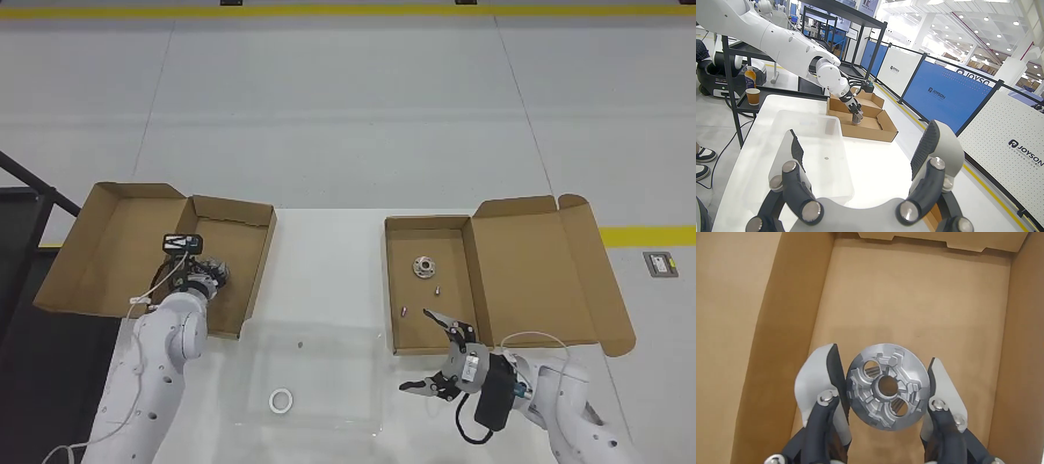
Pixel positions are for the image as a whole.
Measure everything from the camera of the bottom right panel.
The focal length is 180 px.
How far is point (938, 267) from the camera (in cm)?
19.4
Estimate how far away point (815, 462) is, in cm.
7.0
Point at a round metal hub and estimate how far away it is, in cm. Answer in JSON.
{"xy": [885, 397], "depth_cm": 11.8}
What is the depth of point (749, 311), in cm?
15.0
